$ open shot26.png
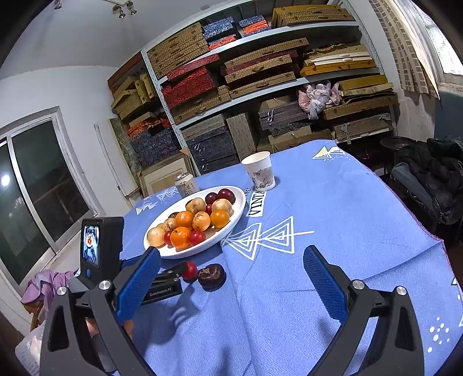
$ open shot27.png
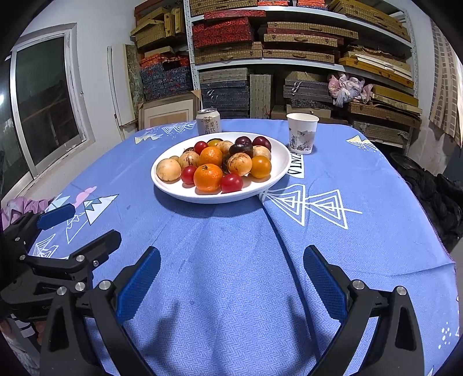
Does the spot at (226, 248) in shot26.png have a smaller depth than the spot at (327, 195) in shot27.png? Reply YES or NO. NO
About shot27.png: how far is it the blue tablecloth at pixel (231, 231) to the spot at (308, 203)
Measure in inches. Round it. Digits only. 5
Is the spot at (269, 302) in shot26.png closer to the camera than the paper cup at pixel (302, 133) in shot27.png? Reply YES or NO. YES
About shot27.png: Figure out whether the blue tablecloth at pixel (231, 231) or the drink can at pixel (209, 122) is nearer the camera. blue tablecloth
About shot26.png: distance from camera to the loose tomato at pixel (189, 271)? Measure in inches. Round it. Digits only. 10
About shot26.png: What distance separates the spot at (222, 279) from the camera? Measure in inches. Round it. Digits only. 9
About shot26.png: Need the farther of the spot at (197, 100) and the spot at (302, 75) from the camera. spot at (197, 100)
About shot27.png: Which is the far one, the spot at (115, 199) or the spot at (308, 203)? spot at (115, 199)
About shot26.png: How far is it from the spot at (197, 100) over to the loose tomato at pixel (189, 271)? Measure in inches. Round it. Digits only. 54
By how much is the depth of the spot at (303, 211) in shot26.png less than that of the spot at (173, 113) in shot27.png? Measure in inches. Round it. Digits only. 40
